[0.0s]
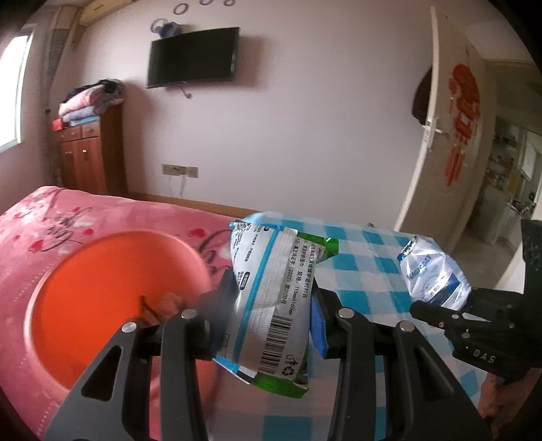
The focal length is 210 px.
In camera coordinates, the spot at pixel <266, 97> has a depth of 125.5 cm.
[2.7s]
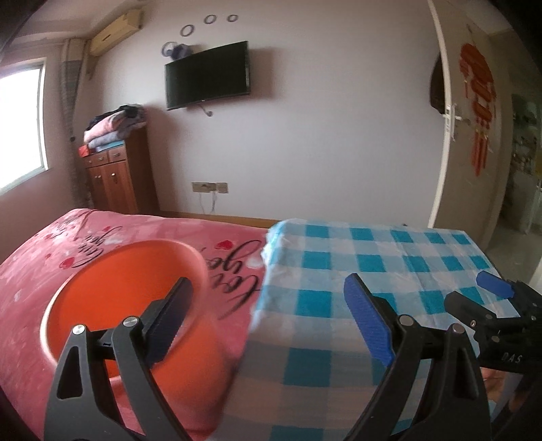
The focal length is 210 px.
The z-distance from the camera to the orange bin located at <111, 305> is 21.6 cm.
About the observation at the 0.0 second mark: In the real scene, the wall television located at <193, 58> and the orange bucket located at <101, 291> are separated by 153.1 cm, point to point.
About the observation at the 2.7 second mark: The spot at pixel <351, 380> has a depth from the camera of 18.5 cm.
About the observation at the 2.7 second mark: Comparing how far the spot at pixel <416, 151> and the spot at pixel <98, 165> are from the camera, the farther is the spot at pixel <98, 165>.
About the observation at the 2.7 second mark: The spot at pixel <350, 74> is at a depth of 106.1 cm.
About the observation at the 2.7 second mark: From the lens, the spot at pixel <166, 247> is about 24.5 cm away.
